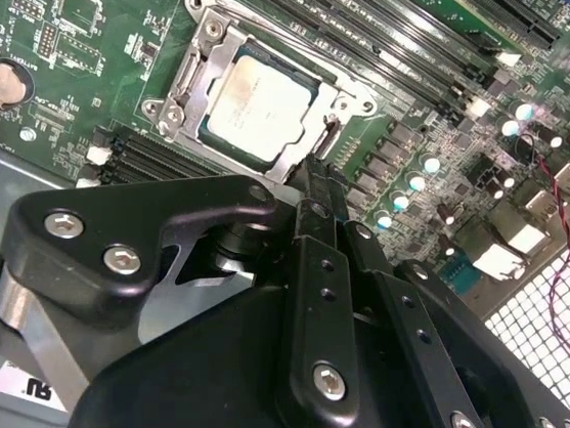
For the lowered cover at x=191, y=70 versus point x=358, y=329, the deeper object is the lowered cover at x=191, y=70.
Measured in 3D, the distance from point x=5, y=45 to the lowered cover at x=191, y=70 is 9 centimetres.
The z-distance from the camera to point x=5, y=45 is 19 centimetres.
Between point x=43, y=50 and point x=429, y=427, the object deeper in the scene is point x=43, y=50.
The distance from point x=32, y=229 to point x=358, y=329 is 7 centimetres.
